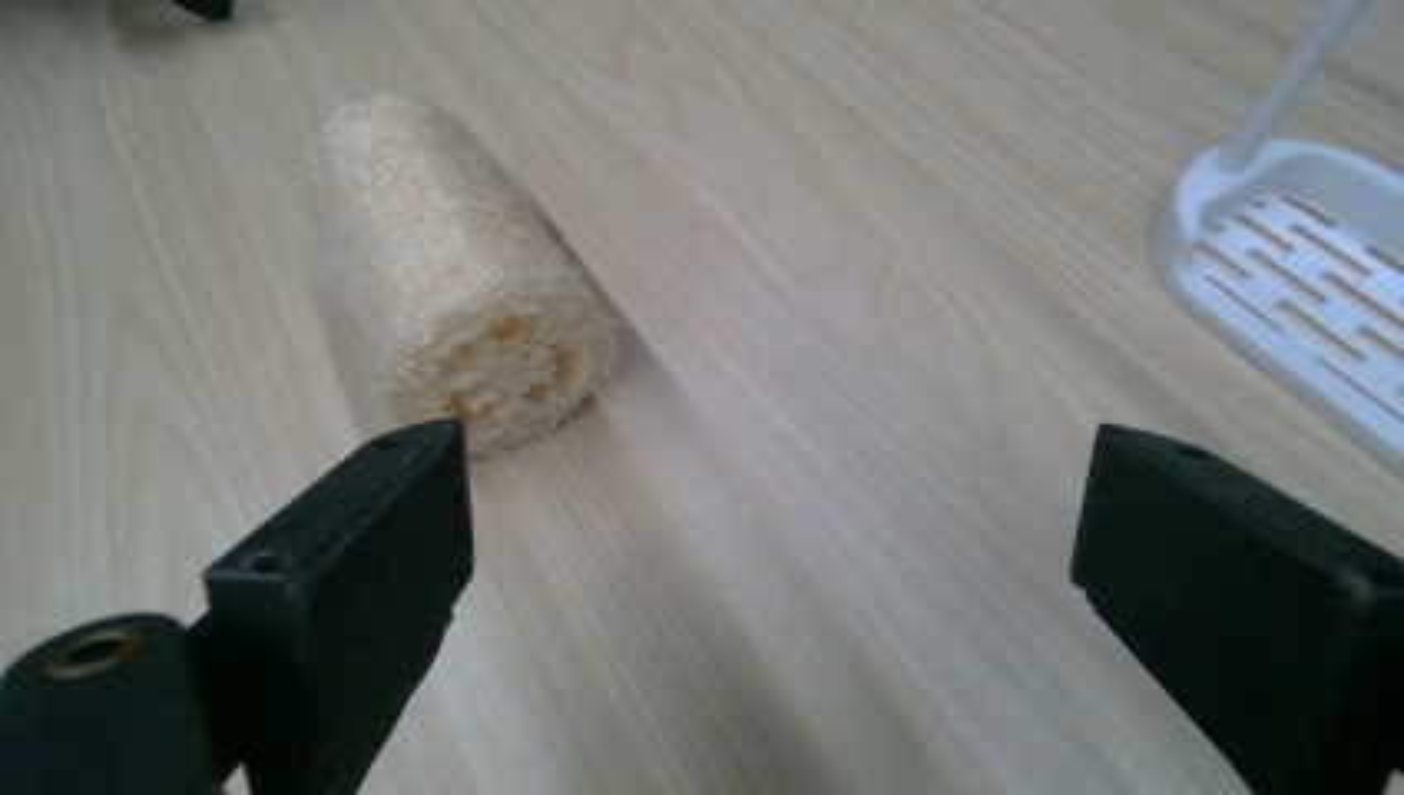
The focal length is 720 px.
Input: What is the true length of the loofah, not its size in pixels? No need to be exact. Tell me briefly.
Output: Roughly 87 millimetres.
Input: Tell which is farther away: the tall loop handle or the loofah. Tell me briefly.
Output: The tall loop handle.
